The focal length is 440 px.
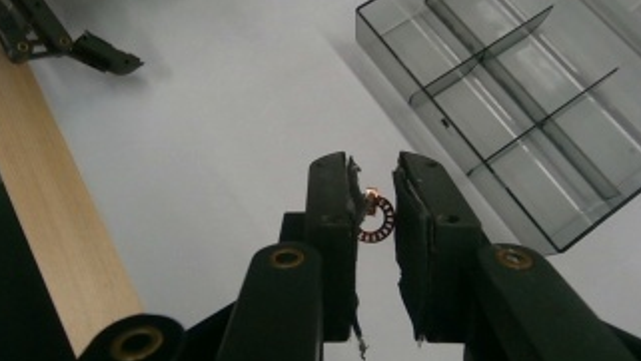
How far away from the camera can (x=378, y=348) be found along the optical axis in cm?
25.4

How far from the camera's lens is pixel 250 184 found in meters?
0.28

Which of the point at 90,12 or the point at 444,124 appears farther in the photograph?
the point at 90,12

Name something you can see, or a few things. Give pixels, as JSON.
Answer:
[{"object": "clear plastic compartment box", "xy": [552, 76]}, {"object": "small coppery ring", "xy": [374, 220]}]

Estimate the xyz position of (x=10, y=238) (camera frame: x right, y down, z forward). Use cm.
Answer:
(-24.3, 4.5, 35.0)

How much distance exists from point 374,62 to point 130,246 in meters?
0.20

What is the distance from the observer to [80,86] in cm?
31.2

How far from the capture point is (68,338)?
280 millimetres

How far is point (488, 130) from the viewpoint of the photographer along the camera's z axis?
0.29 metres

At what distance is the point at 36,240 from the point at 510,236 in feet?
1.00

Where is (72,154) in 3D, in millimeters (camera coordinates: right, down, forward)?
(-167, -18, 299)

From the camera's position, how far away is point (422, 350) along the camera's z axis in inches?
9.91

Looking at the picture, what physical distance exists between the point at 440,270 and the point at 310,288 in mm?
25

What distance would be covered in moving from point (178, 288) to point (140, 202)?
0.203 ft

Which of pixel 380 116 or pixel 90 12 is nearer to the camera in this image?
pixel 380 116

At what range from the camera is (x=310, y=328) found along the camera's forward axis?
5.7 cm

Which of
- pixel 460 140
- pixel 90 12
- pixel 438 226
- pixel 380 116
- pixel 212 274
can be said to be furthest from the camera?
pixel 90 12

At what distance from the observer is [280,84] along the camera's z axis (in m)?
0.30
